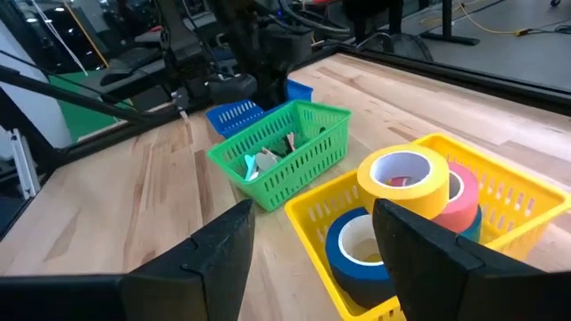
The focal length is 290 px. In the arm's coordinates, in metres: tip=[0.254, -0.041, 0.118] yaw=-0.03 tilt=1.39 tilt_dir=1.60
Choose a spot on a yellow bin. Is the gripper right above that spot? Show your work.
Yellow bin: at (517, 205)
Where the gripper would land: below the image
Offset right in the image ≈ 0.122 m
Offset up in the image ≈ 0.071 m
Image right, in the arm's axes = (cos(yaw), sin(yaw)) = (cos(-0.03), sin(-0.03)) = (1.000, -0.030)
Image up, in the arm's axes = (-sin(yaw), cos(yaw)) = (0.030, 1.000)
Move = offset right × image right + offset up × image up = 0.122 × (1.000, -0.030) + 0.071 × (0.030, 1.000) = (0.124, 0.067) m
Target = tip + move = (0.254, -0.041) + (0.124, 0.067) = (0.378, 0.026) m
Length of the move = √(0.124² + 0.067²) = 0.141 m
Lined up (within 0.02 m)? 0.141 ≥ 0.02, so no
